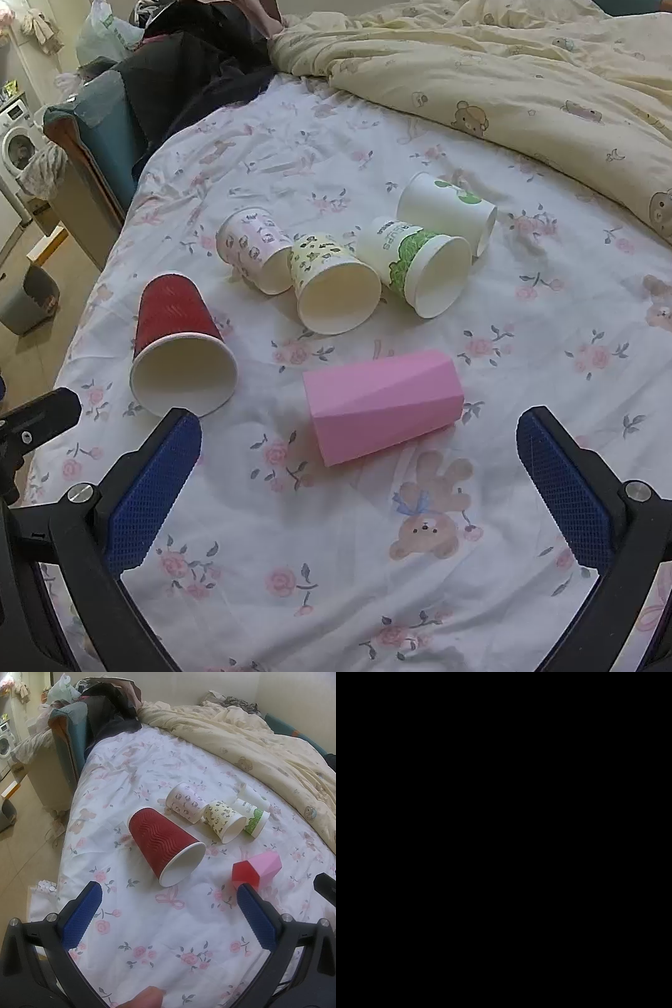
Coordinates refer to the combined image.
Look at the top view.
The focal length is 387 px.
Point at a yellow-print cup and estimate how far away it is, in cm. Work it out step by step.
Location: (334, 290)
Edge pixels: (326, 236), (347, 331)
Size in pixels = sqrt((347 - 326)^2 + (331 - 236)^2) = 97 px
Real size ≈ 8.2 cm
Distance = focal length * real size / size in pixels = 387 * 8.2 / 97 = 32.7 cm
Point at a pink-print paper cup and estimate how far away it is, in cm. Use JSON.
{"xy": [255, 248], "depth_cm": 33.5}
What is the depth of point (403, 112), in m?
0.57
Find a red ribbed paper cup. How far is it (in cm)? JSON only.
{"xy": [178, 336], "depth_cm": 24.8}
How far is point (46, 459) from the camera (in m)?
0.25
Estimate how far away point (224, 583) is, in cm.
19.7
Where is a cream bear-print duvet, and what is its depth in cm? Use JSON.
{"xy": [626, 92], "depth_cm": 40.6}
